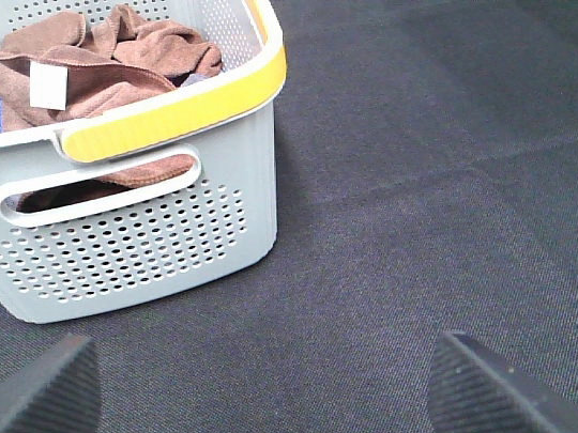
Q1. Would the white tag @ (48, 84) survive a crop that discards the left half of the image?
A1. no

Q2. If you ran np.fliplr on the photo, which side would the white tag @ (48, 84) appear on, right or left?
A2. right

